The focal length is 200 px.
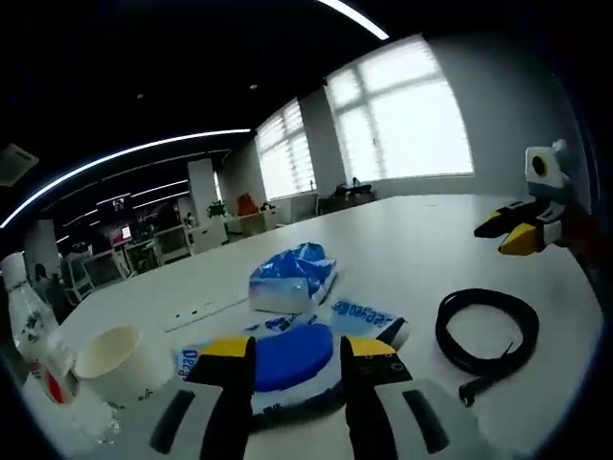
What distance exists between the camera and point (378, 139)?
2164 mm

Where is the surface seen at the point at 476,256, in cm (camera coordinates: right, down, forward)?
(32.7, 2.3, 27.8)

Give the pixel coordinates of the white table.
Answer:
(420, 230)

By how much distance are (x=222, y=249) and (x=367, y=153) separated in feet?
7.57

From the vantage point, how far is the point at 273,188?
14.478 ft

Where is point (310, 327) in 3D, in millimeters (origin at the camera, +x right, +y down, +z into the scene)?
(9, 87, 202)

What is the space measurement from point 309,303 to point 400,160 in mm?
2358

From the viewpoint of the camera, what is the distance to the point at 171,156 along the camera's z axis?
4.00m

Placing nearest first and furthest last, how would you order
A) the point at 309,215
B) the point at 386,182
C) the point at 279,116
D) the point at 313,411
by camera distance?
1. the point at 313,411
2. the point at 386,182
3. the point at 309,215
4. the point at 279,116

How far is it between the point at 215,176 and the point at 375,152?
5.29 m

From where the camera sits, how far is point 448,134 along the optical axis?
4.702ft

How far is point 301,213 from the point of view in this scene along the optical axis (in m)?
2.49

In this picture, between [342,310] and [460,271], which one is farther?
[460,271]

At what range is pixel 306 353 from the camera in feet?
0.52

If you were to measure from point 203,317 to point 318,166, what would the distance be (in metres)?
3.17

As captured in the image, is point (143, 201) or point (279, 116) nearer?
point (279, 116)

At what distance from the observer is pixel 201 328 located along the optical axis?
0.25 meters

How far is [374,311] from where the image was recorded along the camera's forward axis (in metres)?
0.18
